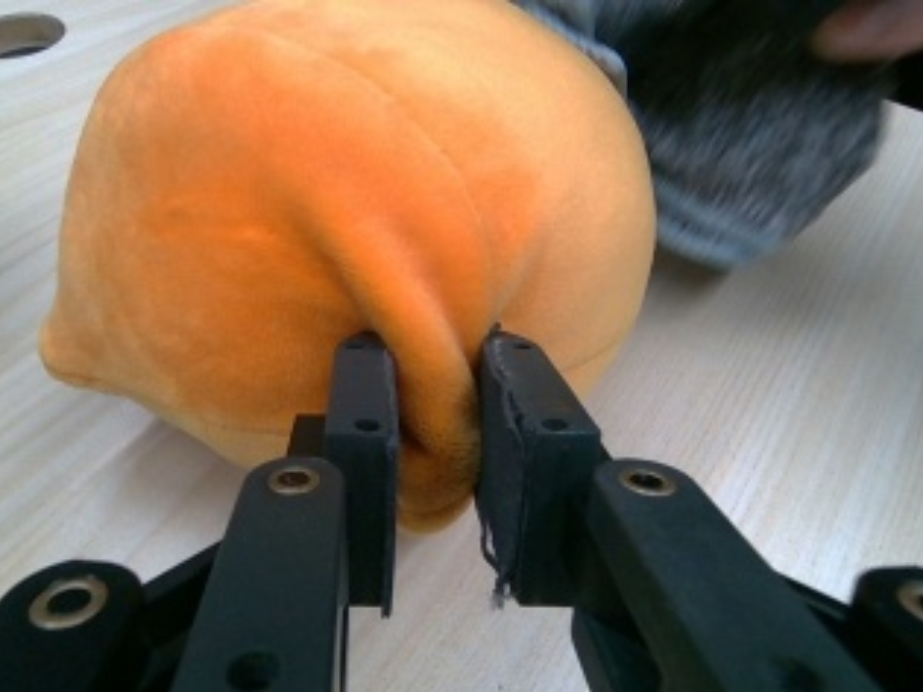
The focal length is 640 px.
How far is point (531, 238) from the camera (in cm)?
10.2
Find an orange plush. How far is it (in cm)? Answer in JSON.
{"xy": [358, 168], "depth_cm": 9.2}
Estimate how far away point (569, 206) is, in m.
0.106
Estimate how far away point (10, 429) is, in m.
0.180
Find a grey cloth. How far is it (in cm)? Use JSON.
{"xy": [760, 118], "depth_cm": 16.6}
